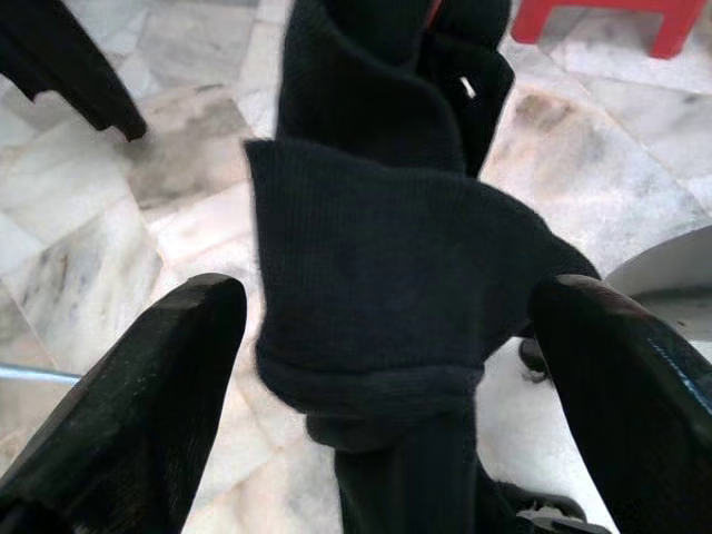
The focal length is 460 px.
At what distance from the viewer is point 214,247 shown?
90.4 cm

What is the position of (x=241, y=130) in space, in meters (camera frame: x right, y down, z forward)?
(-0.262, -0.299, 0.985)

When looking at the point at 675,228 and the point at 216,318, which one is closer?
the point at 216,318

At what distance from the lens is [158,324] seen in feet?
0.235

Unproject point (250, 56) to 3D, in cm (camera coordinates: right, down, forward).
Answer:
(-25.8, -49.4, 104.7)

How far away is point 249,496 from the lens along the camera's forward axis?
754 millimetres

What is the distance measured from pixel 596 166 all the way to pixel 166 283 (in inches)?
34.07

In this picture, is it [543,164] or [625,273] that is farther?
[543,164]

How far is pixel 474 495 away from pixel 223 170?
0.937 m

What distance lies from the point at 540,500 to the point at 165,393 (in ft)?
2.354

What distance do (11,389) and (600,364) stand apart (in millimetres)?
1091

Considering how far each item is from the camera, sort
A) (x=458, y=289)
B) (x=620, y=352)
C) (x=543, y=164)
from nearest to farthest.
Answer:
(x=620, y=352) → (x=458, y=289) → (x=543, y=164)

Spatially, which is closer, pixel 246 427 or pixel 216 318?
pixel 216 318

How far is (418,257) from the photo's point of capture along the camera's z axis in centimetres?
10.9

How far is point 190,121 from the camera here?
39.68 inches

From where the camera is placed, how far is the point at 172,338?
6.8cm

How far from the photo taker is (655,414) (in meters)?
0.062

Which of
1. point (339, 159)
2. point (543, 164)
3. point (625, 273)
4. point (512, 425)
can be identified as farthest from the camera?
point (543, 164)

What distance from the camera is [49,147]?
1.040 metres

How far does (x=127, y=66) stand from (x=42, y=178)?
1.104ft

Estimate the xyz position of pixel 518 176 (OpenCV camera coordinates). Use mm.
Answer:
(303, -172, 857)

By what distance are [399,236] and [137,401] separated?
66 mm

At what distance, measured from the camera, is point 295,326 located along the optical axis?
0.099 meters
